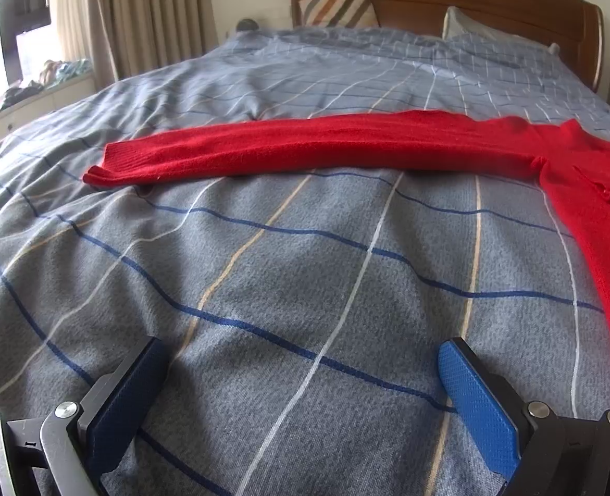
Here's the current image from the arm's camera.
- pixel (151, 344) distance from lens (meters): 0.08
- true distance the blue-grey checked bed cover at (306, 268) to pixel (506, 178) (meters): 0.15
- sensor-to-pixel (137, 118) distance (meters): 0.32
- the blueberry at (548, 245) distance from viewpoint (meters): No blueberry in view.
